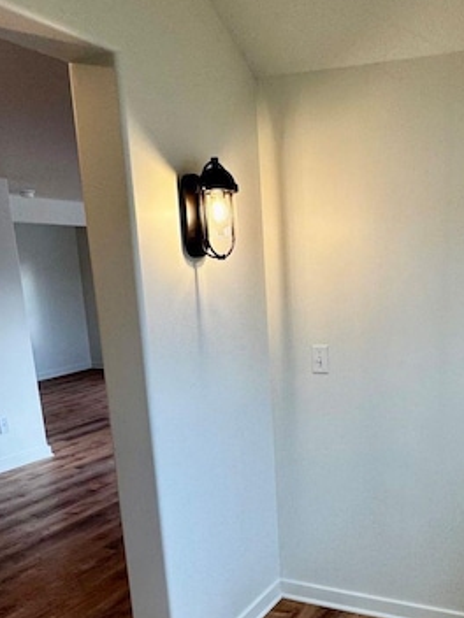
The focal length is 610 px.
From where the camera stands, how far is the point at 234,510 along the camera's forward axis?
2505 millimetres

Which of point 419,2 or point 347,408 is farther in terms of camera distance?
point 347,408

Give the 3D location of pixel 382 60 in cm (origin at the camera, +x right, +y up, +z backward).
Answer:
(57, 88, -238)

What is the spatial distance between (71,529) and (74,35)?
2.90 meters

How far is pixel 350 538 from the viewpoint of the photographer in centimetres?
258

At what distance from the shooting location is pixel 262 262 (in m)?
2.69

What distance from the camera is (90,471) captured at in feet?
16.4

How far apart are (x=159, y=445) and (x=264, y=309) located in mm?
842

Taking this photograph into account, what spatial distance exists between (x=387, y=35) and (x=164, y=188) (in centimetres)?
95

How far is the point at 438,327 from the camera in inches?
91.3

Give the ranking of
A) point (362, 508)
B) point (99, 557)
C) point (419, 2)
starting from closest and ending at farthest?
1. point (419, 2)
2. point (362, 508)
3. point (99, 557)

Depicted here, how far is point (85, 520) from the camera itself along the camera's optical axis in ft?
12.9

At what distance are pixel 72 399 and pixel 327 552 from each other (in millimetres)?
6032

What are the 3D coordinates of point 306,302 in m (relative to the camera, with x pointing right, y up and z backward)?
(0.33, 0.00, -2.61)

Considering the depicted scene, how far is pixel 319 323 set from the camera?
2593 millimetres

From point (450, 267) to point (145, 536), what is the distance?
153 cm

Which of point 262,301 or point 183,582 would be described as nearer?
point 183,582

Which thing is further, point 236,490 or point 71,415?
point 71,415

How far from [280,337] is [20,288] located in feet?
10.9

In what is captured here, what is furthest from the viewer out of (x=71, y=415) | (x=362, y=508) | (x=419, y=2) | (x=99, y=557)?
(x=71, y=415)

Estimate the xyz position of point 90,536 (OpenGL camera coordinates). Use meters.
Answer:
(-0.85, -1.42, -3.67)

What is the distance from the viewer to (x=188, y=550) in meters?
2.24

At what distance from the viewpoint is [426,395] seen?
2.36 meters
